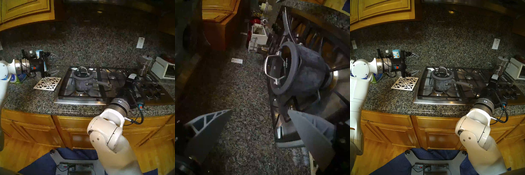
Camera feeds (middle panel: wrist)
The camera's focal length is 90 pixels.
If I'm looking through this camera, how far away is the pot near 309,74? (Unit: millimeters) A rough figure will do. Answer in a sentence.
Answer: It's roughly 191 millimetres from the lens.
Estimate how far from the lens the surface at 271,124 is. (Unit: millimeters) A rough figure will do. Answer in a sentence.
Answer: I'd estimate 554 millimetres.
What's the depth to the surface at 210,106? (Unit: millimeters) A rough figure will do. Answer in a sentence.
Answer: That's 504 millimetres.
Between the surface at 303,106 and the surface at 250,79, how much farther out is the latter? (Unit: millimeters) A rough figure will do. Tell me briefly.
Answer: Around 466 millimetres, I think.
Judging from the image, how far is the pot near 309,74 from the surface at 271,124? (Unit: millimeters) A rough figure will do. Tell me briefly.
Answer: Somewhere around 456 millimetres.
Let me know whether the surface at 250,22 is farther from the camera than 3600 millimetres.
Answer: No.
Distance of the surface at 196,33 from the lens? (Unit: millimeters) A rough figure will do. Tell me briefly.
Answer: 589 millimetres.
